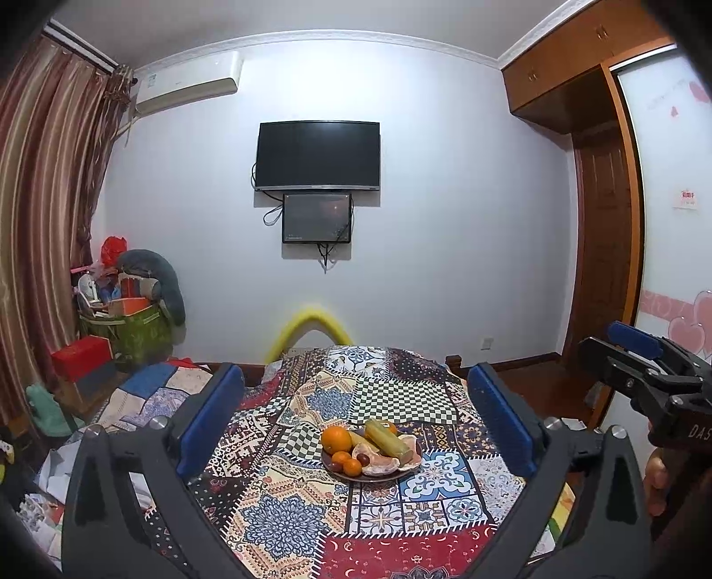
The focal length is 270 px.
From the viewpoint of this shot, is point (270, 59) under 0.8 m away? Reply YES or NO.
Answer: NO
I'm trying to tell which is farther from the camera, the dark plate near (338, 473) or point (527, 81).
Answer: point (527, 81)
Compute the norm of the vector from the dark plate near (338, 473) to point (495, 288). (in m)
Answer: 1.74 m
Compute the depth of point (393, 193) in camera coordinates. (in m)
Answer: 1.58 m
I need the actual distance from point (560, 356) to point (270, 59), not the on-screen one. (in m)
Answer: 3.31 m
distance from point (237, 236) to point (393, 193) (m)?
Answer: 0.98 m
Along the viewing direction, how far away is point (480, 209) (m)?
Answer: 1.66 m
